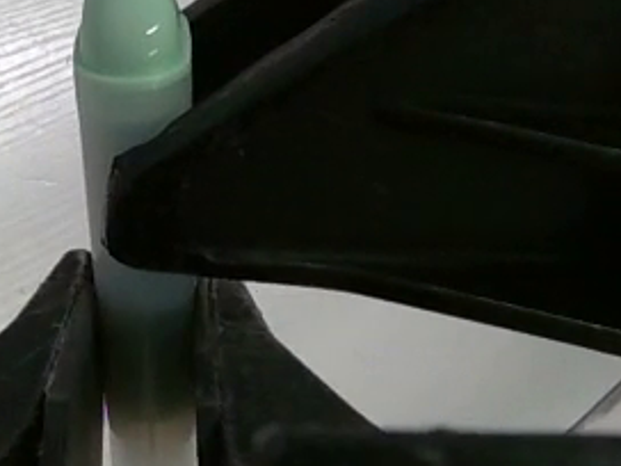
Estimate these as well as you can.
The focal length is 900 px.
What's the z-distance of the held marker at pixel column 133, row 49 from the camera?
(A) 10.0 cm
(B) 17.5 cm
A
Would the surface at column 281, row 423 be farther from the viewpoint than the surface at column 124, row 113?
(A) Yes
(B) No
B
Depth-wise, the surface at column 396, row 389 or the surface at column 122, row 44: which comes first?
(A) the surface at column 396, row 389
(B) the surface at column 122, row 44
B
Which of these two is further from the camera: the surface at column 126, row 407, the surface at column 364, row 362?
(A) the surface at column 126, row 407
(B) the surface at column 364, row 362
B
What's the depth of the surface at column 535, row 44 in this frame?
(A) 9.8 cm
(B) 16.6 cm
A
